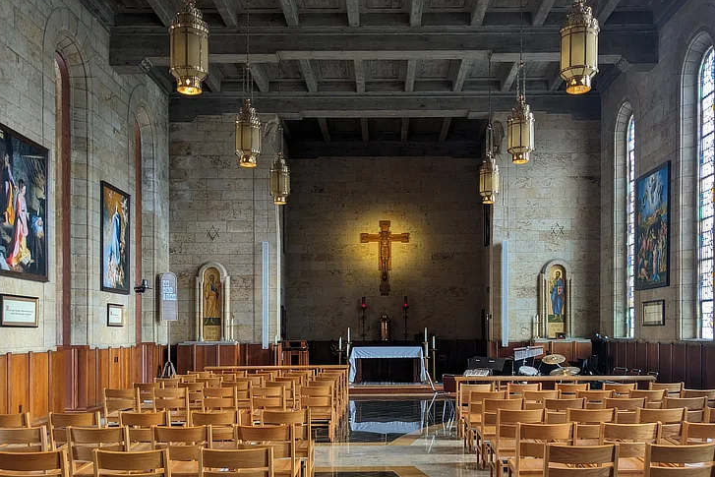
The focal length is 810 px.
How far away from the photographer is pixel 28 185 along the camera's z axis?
12466 millimetres

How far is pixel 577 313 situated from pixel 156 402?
1470cm

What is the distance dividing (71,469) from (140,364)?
1326cm

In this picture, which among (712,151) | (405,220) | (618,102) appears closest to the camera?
(712,151)

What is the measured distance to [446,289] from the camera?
2736 cm

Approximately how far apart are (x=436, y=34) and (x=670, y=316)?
7.38 meters

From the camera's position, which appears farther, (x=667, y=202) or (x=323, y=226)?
(x=323, y=226)

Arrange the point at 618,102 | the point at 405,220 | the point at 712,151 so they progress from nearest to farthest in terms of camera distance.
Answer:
the point at 712,151 < the point at 618,102 < the point at 405,220

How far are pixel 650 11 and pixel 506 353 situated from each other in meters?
9.35

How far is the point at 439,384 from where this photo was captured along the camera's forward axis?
21.7 meters

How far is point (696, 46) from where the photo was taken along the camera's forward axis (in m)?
15.2

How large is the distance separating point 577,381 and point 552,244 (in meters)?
8.25

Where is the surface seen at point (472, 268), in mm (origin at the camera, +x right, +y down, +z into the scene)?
(3891, 1031, 27421)

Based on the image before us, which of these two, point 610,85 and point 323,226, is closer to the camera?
point 610,85

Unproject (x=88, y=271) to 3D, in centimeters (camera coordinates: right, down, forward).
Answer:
(-499, 62, 1518)

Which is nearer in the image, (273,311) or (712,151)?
(712,151)

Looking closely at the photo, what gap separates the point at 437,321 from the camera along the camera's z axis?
27249 millimetres

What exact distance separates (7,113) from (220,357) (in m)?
10.7

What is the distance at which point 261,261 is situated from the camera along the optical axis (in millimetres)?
21767

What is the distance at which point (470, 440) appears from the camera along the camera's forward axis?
10529 millimetres

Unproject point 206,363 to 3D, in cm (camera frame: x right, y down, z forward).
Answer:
(-394, 325, 2127)

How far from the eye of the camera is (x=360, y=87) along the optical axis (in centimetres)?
2090

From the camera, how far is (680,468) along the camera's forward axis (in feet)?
16.0
